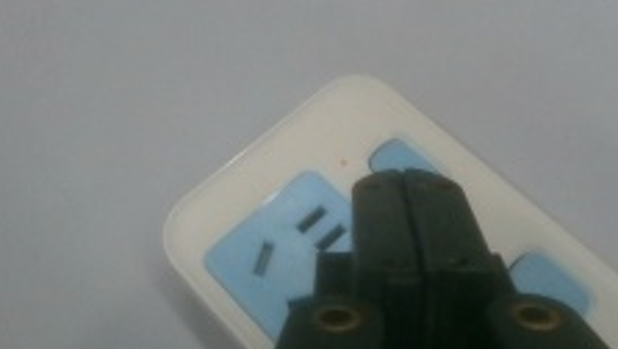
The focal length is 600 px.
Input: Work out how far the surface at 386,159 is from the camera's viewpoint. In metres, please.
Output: Looks like 0.148 metres.
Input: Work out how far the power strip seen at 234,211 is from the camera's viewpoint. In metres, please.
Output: Looks like 0.144 metres.
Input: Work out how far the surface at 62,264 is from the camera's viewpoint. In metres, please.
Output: Looks like 0.169 metres.
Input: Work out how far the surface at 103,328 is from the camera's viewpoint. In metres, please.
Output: Looks like 0.161 metres.
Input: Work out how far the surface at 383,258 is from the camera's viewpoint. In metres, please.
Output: Looks like 0.086 metres.
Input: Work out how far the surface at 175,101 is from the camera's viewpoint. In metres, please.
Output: Looks like 0.193 metres.
